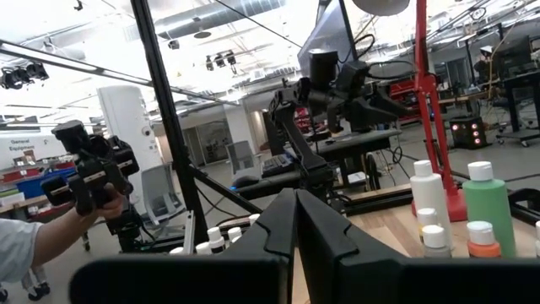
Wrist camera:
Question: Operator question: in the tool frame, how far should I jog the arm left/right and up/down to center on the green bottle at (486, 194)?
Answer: It's 28.6 centimeters right and 12.9 centimeters down.

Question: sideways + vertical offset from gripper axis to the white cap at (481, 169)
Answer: You'd move 28.8 centimeters right and 10.1 centimeters down.

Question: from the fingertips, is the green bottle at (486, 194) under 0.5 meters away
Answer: Yes

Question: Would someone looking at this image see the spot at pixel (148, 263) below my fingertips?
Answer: Yes.

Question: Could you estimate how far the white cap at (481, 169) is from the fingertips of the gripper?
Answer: The white cap at (481, 169) is 40.0 centimeters away.

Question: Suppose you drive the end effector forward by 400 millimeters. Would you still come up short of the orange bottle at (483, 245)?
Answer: No

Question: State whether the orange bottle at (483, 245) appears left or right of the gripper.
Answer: Easy: right.

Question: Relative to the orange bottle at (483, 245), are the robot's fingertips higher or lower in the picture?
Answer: In the picture, the robot's fingertips appear higher than the orange bottle at (483, 245).

